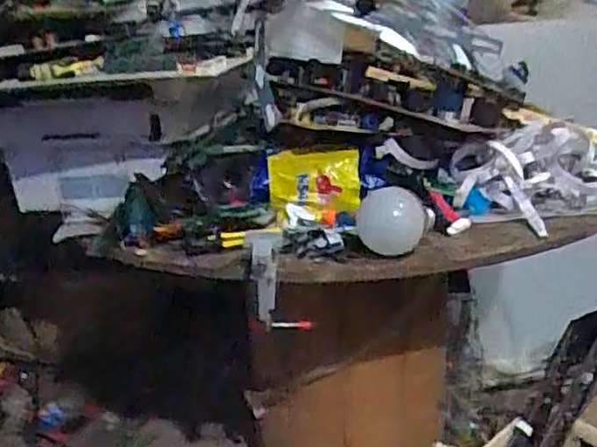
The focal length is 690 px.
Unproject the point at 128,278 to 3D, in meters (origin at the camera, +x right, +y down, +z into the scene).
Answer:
(-0.309, 0.101, 1.269)

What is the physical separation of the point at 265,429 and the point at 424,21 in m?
0.600

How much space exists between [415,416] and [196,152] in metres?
0.446

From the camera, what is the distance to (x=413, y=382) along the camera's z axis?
89.3 cm

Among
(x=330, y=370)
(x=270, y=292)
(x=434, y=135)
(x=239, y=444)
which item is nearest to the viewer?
(x=270, y=292)

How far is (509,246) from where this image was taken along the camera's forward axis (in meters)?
0.681

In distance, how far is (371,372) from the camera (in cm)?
89.3

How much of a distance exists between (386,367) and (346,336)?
0.440ft

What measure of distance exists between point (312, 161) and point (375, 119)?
0.082m

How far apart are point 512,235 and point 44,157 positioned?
21.78 inches

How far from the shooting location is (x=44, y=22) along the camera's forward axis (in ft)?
2.460

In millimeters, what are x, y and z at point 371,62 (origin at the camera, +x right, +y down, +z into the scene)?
(101, -223, 951)

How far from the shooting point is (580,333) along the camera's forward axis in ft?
3.989

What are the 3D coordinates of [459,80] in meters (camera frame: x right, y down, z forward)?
(0.178, -0.158, 0.758)

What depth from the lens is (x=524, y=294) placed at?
1.336m

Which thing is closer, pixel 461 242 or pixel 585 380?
pixel 461 242

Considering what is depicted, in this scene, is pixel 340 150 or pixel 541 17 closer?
pixel 340 150

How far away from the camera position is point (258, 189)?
2.469 feet

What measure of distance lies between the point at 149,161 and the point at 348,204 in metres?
0.236

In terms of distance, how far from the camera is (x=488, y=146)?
753 mm

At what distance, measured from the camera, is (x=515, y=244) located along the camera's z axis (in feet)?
2.252

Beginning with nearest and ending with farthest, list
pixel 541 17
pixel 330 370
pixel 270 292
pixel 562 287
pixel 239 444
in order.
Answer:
pixel 270 292, pixel 330 370, pixel 239 444, pixel 562 287, pixel 541 17

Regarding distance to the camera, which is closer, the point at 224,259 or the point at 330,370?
the point at 224,259
